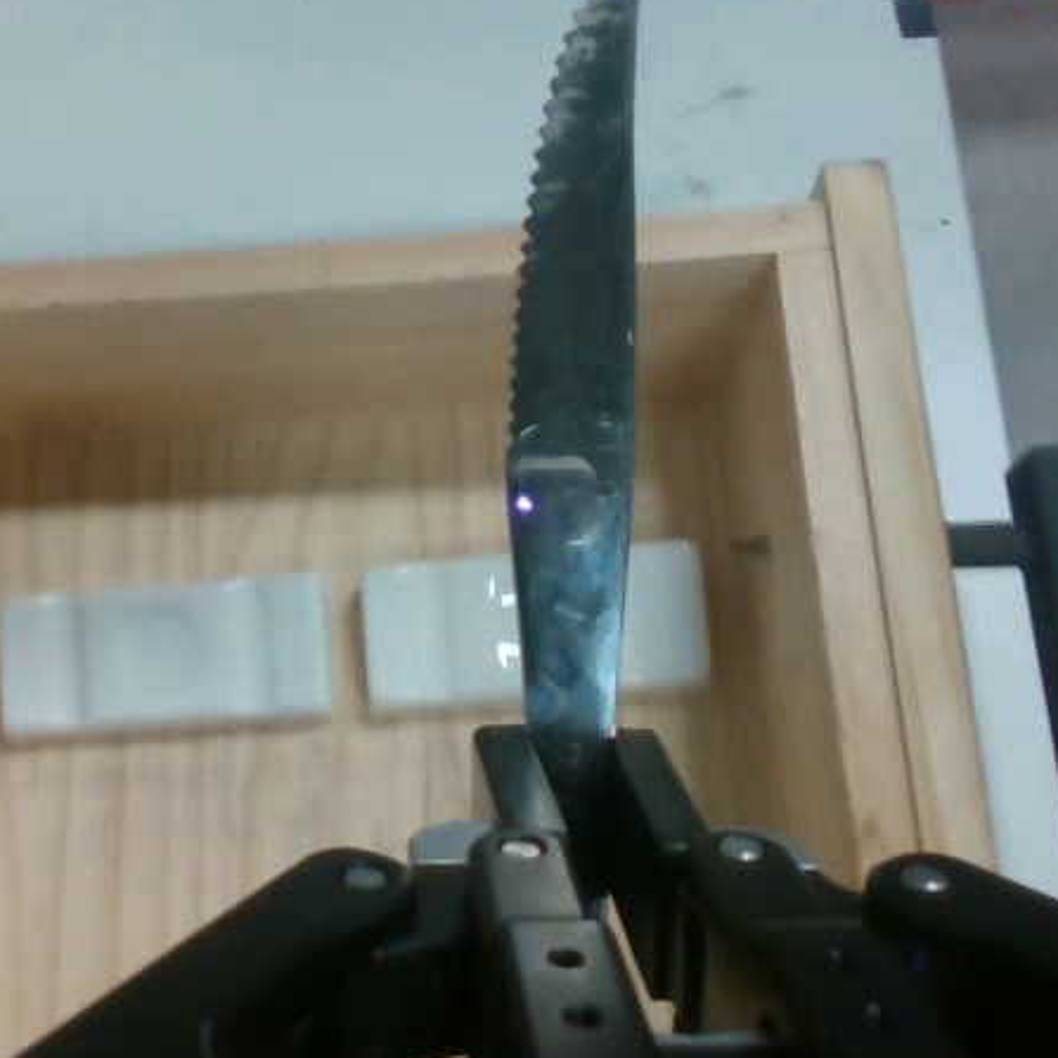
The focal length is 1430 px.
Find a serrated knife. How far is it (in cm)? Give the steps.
Position in the image: (583, 389)
Edge pixels: (510, 430), (635, 430)
Apparent span = 635 - 510 = 125 px
Real span ≈ 1.6 cm
Distance = focal length · real span / apparent span = 1430 · 1.6 / 125 = 18.3 cm
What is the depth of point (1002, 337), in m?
0.52
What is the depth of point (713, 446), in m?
0.48
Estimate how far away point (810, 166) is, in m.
0.52
